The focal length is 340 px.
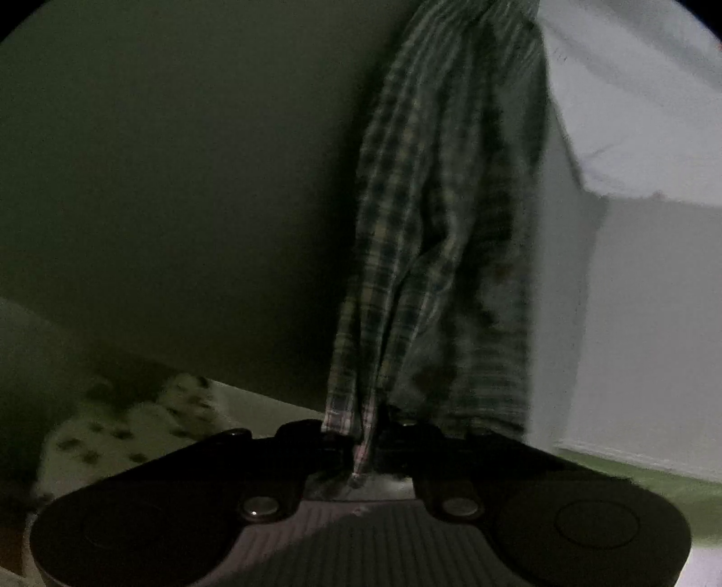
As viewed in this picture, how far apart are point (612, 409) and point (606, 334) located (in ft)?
0.616

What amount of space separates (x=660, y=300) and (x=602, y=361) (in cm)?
22.6

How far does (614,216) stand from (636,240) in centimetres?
9.2

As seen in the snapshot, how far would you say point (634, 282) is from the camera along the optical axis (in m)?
0.675

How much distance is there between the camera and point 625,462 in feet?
2.015

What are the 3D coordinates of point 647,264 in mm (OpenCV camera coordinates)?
(723, -157, 652)

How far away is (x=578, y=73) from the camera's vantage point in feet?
1.403

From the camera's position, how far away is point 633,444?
617mm

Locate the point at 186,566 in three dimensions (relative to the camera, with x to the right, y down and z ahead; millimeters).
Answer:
(-29, 40, 41)

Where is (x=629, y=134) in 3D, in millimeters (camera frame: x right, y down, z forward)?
(574, -415, 493)

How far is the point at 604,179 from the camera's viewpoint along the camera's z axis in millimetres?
643

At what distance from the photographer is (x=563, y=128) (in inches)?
22.35

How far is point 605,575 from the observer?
0.036 m

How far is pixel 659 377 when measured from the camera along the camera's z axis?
603mm

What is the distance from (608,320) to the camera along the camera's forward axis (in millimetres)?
714

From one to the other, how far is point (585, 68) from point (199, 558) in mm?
777
